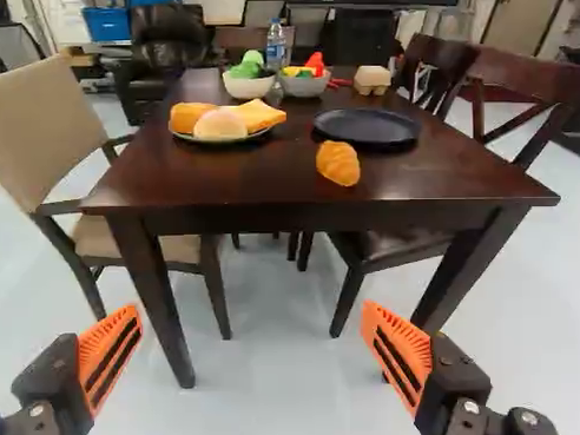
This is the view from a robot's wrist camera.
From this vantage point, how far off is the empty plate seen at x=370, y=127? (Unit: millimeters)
697 mm

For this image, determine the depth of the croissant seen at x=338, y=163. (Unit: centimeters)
47 cm

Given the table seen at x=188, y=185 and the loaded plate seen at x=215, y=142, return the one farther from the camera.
The loaded plate

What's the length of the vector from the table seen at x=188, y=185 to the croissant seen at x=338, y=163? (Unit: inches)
10 in

